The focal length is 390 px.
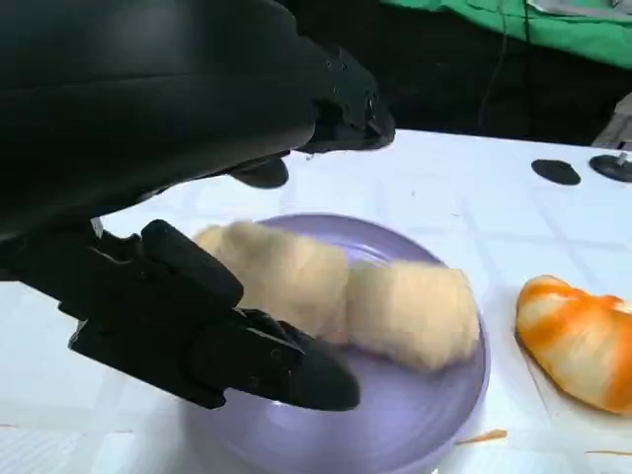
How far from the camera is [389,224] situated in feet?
1.192

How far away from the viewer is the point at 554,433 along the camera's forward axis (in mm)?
222

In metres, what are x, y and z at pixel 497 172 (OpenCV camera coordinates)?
(0.207, -0.078, 0.455)

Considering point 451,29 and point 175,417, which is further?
point 451,29

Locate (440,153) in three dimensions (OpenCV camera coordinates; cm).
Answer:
(14.8, -10.5, 47.9)

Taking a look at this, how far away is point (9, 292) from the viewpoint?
10.52 inches

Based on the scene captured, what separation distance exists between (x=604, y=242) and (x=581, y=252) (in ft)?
0.120

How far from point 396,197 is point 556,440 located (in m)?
0.245

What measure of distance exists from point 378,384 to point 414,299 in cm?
5.6

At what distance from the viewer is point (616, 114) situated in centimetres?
77.6

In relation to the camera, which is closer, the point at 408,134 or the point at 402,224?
the point at 402,224

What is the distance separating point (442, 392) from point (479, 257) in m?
0.148

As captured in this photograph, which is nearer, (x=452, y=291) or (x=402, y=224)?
(x=452, y=291)

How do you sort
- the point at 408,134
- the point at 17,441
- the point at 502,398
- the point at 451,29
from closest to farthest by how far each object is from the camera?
the point at 17,441
the point at 502,398
the point at 408,134
the point at 451,29

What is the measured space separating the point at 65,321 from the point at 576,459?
0.319 meters

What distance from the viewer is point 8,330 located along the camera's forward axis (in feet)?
0.804

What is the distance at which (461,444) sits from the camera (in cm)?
21.3

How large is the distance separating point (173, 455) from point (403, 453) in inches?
4.67

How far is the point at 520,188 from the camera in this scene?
431 millimetres

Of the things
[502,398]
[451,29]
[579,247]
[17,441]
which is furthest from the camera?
[451,29]

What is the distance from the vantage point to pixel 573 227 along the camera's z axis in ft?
1.251

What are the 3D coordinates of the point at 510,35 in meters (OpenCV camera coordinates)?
(0.350, -0.378, 0.712)

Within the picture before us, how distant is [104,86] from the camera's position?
57mm
